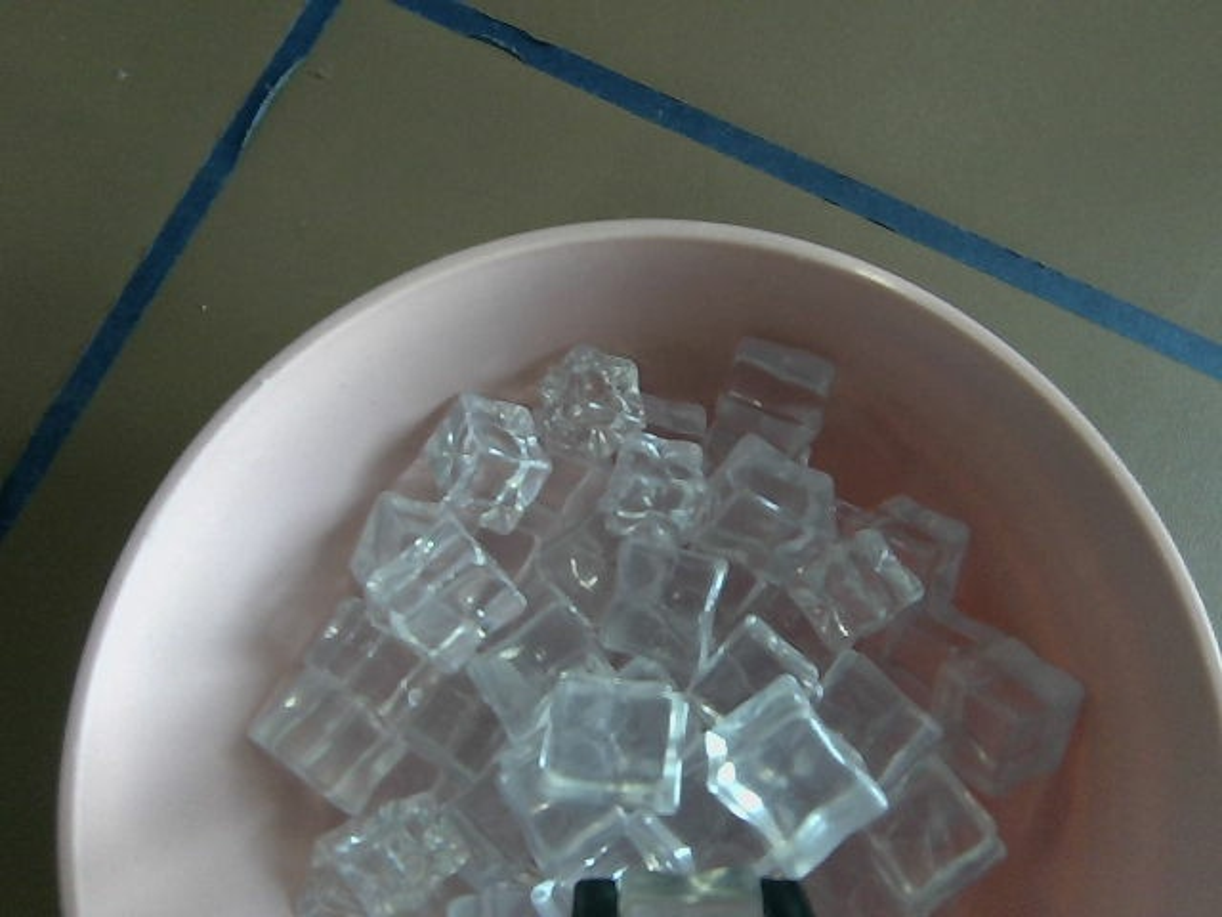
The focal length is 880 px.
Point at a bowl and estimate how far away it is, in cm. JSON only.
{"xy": [180, 822], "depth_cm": 17.6}
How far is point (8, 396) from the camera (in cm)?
26.7
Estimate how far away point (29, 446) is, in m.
0.26
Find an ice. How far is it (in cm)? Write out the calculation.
Location: (787, 774)
Opposite edges: (733, 711), (841, 840)
Apparent size = sqrt((841 - 733)^2 + (840 - 711)^2) = 168 px
Actual size: about 3.4 cm
Depth = focal length * actual size / apparent size = 880 * 3.4 / 168 = 17.8 cm
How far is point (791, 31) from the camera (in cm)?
28.2
